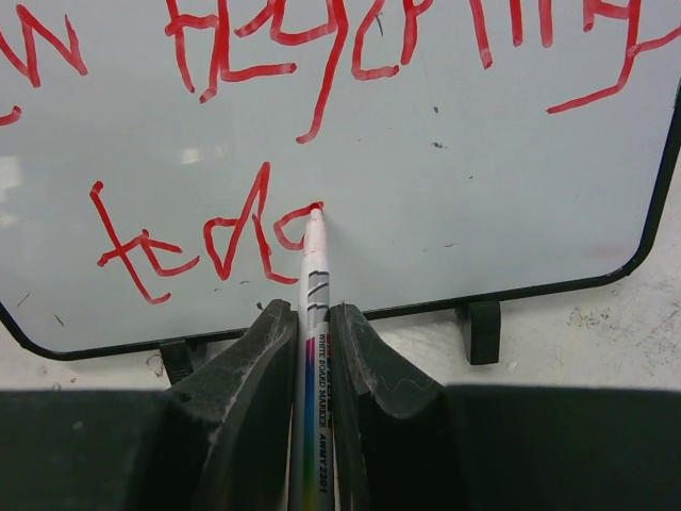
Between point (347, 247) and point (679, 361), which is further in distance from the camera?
point (679, 361)

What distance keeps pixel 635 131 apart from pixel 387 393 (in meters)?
0.157

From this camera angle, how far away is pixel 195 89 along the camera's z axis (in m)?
0.154

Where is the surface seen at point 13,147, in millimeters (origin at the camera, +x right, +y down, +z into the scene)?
(-119, -39, 161)

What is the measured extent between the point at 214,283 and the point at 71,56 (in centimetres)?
10.0

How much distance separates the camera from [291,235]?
0.189 meters

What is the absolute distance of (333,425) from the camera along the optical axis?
11.0 centimetres

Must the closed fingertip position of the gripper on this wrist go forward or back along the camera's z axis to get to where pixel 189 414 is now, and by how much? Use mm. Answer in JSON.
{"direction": "back", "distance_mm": 110}

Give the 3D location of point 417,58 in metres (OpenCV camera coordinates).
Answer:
(0.025, -0.065, 0.153)

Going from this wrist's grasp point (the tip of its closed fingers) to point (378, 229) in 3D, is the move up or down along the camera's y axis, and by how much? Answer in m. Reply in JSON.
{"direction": "up", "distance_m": 0.029}

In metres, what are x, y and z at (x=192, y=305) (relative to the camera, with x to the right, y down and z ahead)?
(-0.067, 0.022, 0.207)

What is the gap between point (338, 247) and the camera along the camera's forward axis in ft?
0.635

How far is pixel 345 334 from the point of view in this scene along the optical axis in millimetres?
109

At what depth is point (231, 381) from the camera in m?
0.080

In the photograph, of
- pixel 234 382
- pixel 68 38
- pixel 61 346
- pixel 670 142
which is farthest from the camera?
pixel 61 346

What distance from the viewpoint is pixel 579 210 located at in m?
0.191

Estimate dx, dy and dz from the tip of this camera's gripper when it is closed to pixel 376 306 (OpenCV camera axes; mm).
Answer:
(25, 5, 64)

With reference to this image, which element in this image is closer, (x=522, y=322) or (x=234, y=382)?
(x=234, y=382)

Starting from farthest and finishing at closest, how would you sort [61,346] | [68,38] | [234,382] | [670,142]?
[61,346]
[670,142]
[68,38]
[234,382]

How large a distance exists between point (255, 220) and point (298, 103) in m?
0.050

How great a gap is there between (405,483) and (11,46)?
0.173 metres

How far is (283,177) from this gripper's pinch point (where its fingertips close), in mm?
55

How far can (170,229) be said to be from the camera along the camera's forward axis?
18.4cm

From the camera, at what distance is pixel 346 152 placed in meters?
0.170

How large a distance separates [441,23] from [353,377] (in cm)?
11.9

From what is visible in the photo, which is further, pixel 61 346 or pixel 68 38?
pixel 61 346

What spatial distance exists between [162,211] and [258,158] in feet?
0.148
